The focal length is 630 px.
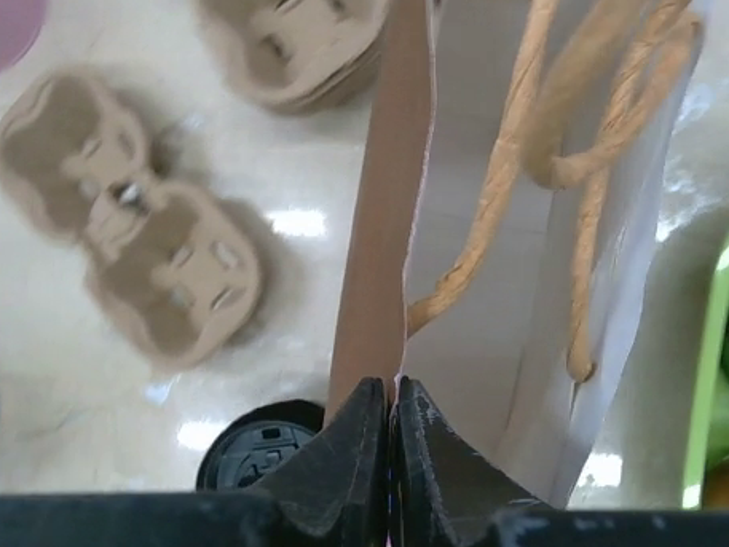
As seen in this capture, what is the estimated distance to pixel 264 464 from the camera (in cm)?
33.5

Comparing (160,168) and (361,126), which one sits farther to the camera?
(160,168)

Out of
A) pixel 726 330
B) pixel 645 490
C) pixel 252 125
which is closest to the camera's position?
pixel 726 330

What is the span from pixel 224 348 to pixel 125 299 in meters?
0.07

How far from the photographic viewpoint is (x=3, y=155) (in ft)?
1.42

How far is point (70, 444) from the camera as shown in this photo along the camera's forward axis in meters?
0.46

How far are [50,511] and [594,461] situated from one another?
39.6cm

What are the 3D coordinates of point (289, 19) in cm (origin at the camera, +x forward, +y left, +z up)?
(40.1, 4.6, 15.6)

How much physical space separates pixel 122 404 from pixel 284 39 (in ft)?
0.90

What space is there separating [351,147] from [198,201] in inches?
4.11

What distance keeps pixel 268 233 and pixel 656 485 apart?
11.76 inches

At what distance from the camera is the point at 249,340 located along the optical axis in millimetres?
434

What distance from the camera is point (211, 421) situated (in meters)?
0.44

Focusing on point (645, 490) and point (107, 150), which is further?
point (107, 150)

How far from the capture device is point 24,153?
442 millimetres

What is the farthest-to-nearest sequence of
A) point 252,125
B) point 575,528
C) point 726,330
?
point 252,125
point 726,330
point 575,528

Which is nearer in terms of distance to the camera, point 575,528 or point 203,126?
point 575,528

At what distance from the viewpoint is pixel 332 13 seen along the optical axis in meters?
0.39

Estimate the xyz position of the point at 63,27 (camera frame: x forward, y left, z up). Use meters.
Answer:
(0.475, 0.218, 0.177)

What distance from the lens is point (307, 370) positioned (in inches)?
16.69

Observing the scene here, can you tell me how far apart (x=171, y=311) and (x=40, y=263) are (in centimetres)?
11.7

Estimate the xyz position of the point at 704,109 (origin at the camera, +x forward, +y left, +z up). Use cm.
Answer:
(37.4, -20.6, 10.0)

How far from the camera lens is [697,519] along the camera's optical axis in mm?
31
